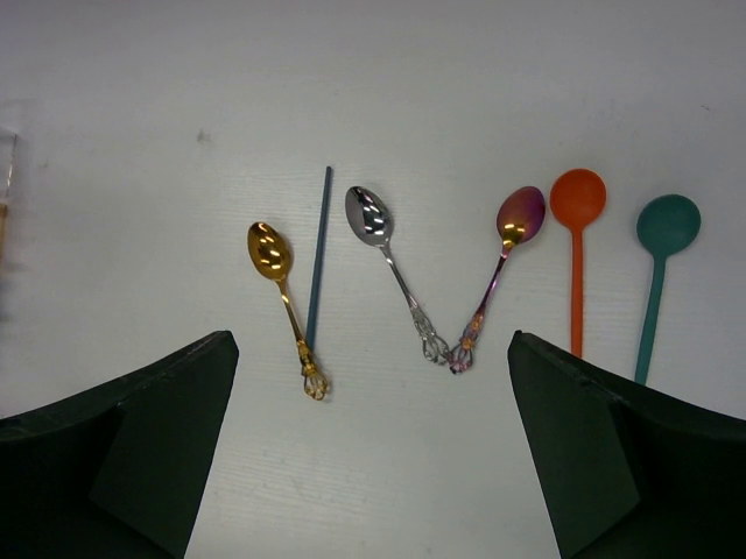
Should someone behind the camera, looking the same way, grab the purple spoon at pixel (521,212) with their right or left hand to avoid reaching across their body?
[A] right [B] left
[A] right
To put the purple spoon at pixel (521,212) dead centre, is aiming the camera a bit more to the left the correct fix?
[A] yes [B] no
[B] no
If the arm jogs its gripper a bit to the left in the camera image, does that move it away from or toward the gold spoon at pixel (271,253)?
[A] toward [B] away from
[A] toward
